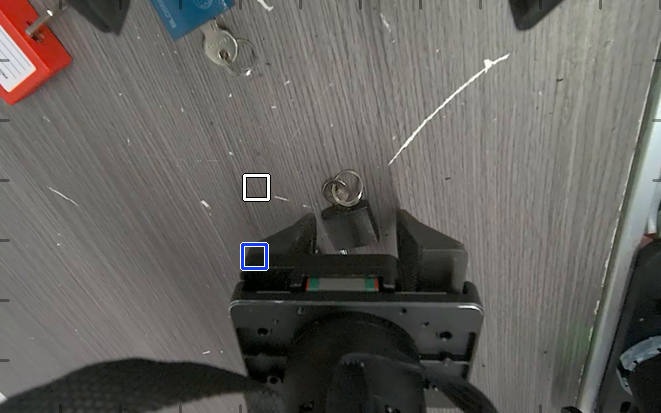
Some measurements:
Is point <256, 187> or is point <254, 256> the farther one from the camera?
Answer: Farther: point <256, 187>
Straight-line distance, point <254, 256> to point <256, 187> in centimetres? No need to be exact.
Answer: About 9cm, straight-line.
